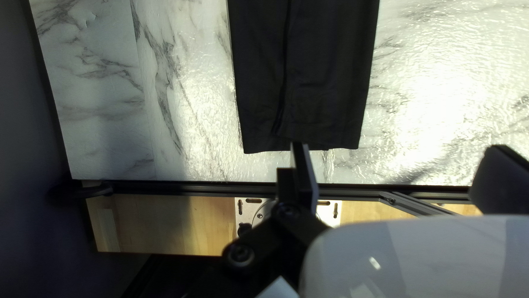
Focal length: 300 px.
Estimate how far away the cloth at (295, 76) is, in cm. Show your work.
True size ≈ 19.9 cm
Opposite edges: (234, 76), (369, 76)
Size in pixels = 369 - 234 = 135 px
Distance from the camera = focal length · true size / size in pixels = 300 · 19.9 / 135 = 44.2 cm
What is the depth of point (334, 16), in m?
0.421
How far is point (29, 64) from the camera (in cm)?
47.9
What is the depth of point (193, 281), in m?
0.860
